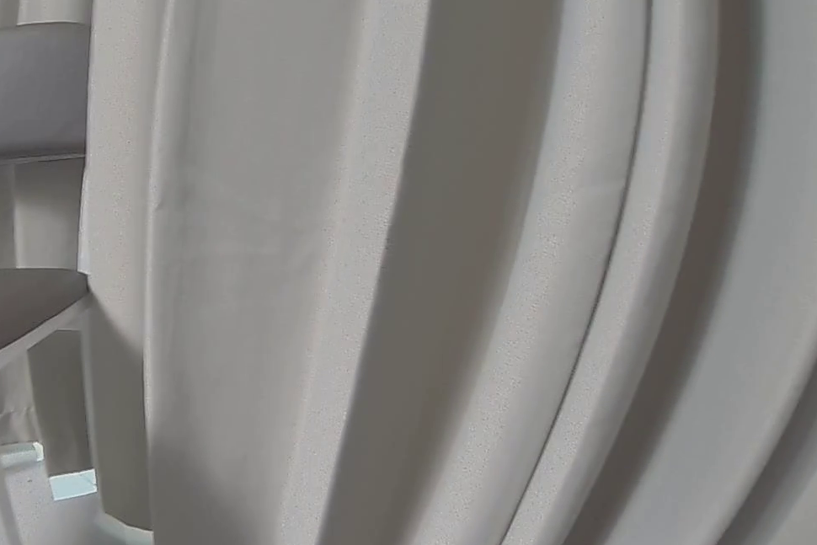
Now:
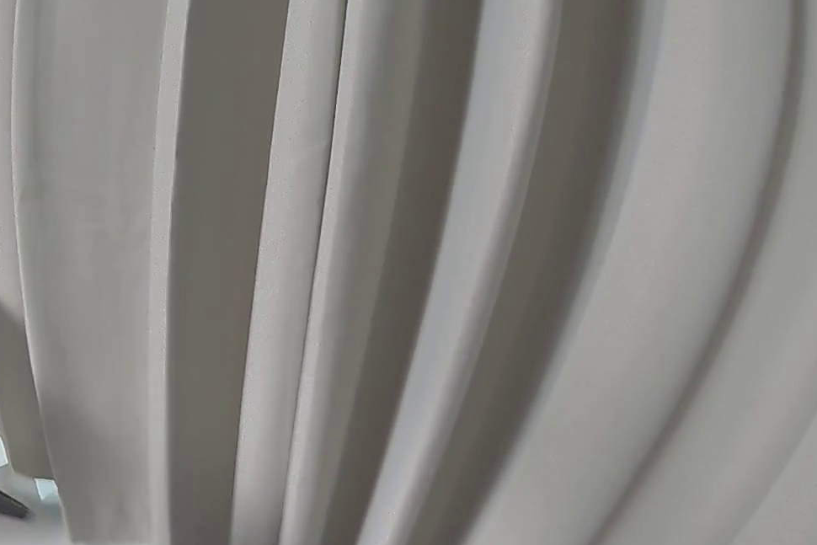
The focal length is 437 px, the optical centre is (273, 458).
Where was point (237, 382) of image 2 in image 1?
[413, 466]
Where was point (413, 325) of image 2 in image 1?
[662, 431]
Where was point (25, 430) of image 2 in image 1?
[126, 472]
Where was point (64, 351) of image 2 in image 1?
[191, 395]
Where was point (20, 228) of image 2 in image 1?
[156, 241]
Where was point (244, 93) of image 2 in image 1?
[480, 104]
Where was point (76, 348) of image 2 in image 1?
[206, 393]
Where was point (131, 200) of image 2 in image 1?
[299, 223]
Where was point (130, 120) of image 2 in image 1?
[306, 124]
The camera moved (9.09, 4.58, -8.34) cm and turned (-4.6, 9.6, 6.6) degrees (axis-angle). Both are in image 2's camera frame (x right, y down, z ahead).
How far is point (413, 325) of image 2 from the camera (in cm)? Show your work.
In image 1: (662, 431)
Lens distortion: too large to triangulate
Estimated depth ≈ 34.4 cm
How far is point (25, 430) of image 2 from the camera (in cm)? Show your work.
In image 1: (126, 472)
Lens distortion: too large to triangulate
Estimated depth ≈ 71.9 cm
